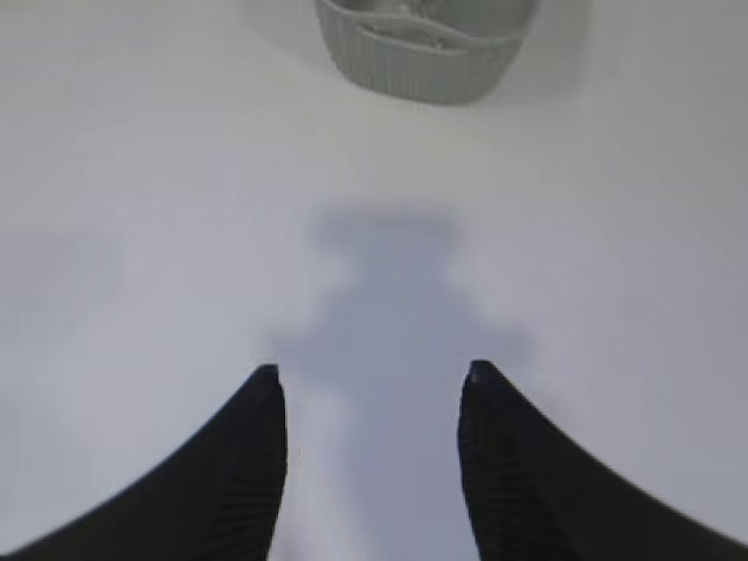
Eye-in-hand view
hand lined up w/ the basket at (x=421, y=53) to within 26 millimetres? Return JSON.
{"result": false}

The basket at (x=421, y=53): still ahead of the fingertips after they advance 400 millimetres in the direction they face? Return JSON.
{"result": false}

